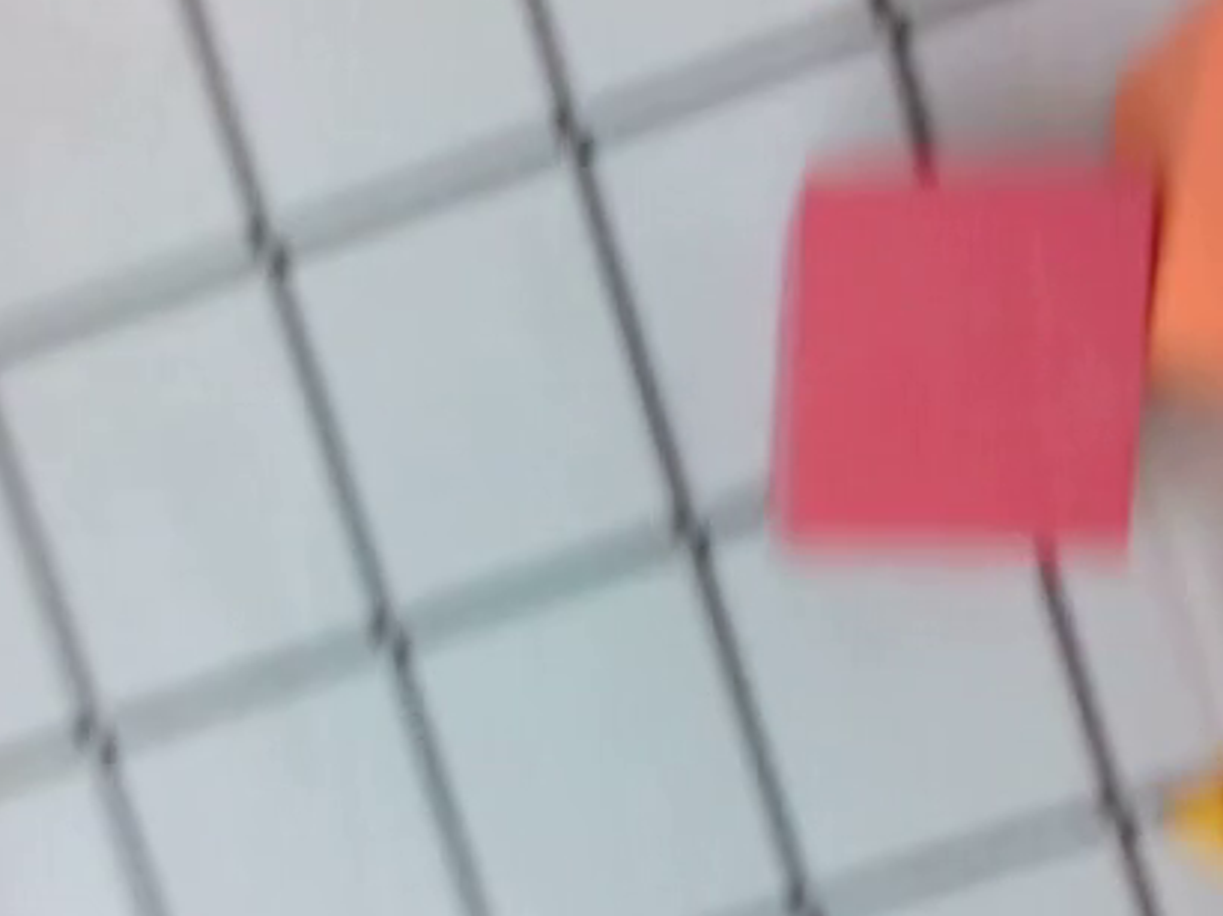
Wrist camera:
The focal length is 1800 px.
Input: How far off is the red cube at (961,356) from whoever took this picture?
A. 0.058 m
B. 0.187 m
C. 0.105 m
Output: B.
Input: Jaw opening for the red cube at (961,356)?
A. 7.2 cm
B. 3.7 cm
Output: B.
